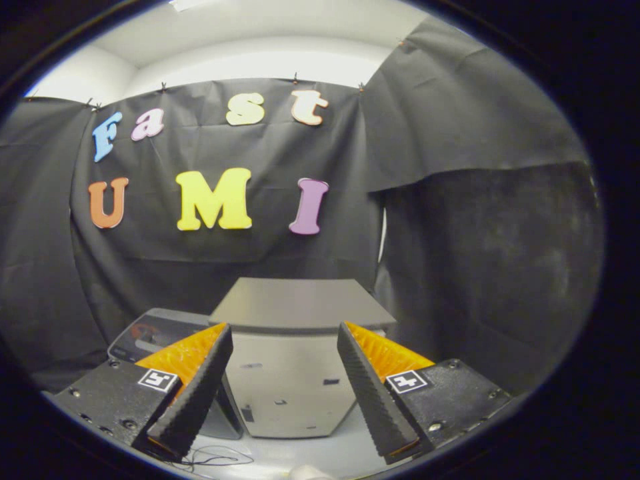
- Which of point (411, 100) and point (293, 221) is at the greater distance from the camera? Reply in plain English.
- Point (293, 221), I'd say.
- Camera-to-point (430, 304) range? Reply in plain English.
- Maybe 66.9 cm.
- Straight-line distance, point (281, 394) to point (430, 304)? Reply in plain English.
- I get 58.6 cm.
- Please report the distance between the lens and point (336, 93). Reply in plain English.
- About 93.4 cm from the camera.
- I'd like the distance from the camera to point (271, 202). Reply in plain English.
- I'd say 94.5 cm.
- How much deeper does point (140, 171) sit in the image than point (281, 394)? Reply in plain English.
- About 35.1 cm further away.
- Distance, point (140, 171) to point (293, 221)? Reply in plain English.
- Close to 85.0 cm.
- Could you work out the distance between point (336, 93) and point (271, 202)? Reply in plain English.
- That's roughly 82.6 cm.
